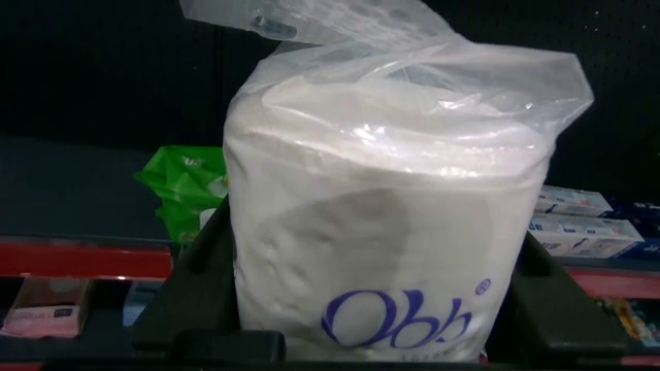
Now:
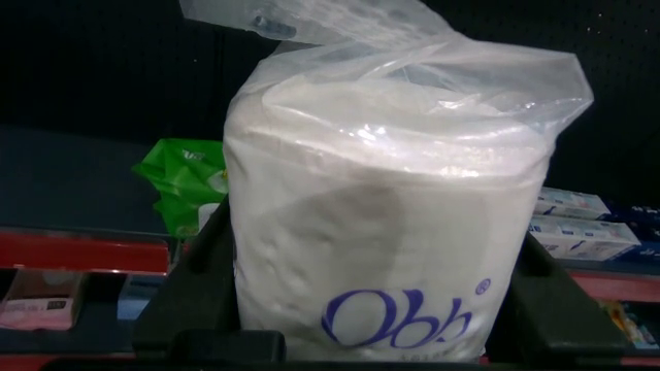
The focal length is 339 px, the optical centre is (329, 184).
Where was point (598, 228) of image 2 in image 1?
[600, 225]
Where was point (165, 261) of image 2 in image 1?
[168, 267]
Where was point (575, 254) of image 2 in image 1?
[578, 251]
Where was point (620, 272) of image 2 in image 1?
[624, 269]
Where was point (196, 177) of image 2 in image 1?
[196, 183]
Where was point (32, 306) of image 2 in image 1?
[39, 314]
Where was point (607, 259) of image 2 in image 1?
[611, 256]
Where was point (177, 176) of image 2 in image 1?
[178, 183]
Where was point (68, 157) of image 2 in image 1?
[72, 166]
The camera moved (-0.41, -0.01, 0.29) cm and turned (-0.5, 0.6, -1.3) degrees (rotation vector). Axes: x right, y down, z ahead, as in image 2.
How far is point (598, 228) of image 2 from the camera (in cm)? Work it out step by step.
Same point in image 1: (600, 225)
Lens distortion: small
With the camera's turn undone = (600, 225) rotated by (0.5, -0.6, 1.3) degrees = (593, 228)
Shift in x = 593 - 598 = -5 px, too small to triangulate
Estimated depth ≈ 47.2 cm
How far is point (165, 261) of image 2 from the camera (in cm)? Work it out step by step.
Same point in image 1: (168, 267)
Lens distortion: small
With the camera's turn undone = (168, 267) rotated by (0.5, -0.6, 1.3) degrees = (162, 261)
Shift in x = 162 - 165 = -3 px, too small to triangulate
Estimated depth ≈ 36.8 cm
